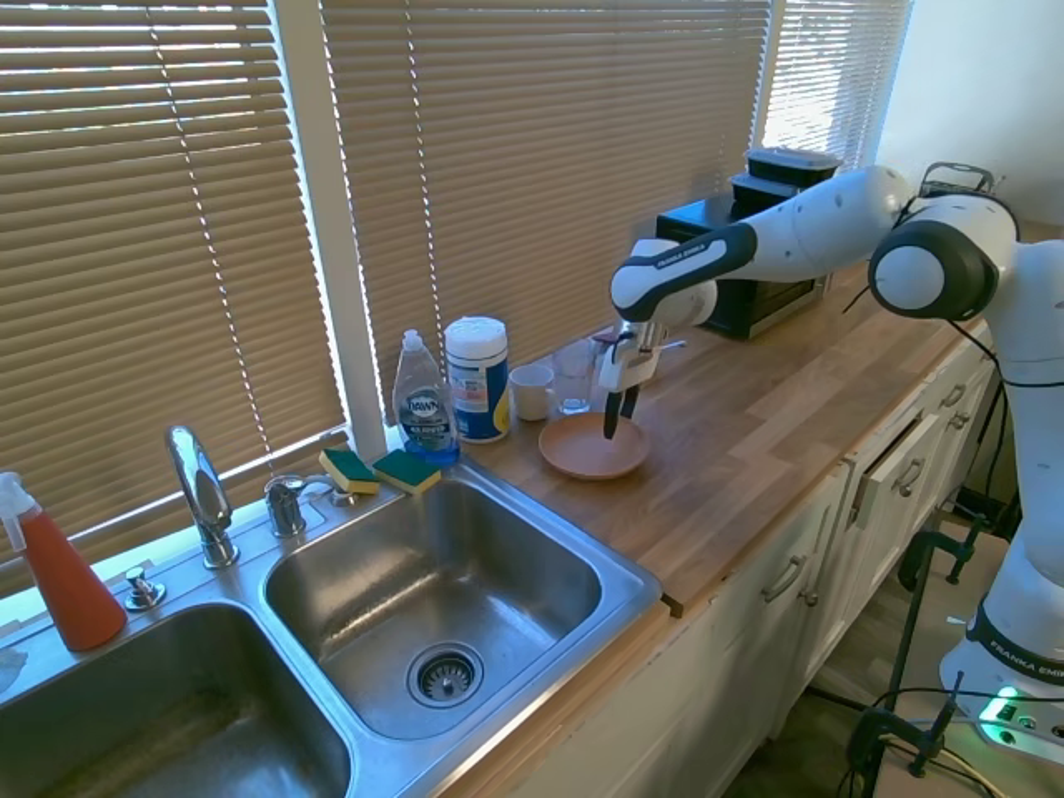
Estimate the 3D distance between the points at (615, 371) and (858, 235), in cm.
42.0
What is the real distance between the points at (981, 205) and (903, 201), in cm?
7.5
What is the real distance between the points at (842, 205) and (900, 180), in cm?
6.4
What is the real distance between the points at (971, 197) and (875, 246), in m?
0.11
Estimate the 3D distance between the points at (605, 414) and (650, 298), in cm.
26.4
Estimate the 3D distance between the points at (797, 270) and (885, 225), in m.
0.12
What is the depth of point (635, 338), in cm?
112.1
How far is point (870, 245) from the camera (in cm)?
78.9
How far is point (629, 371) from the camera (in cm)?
112.7
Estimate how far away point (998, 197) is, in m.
0.75
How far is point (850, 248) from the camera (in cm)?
79.8
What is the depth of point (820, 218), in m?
0.80
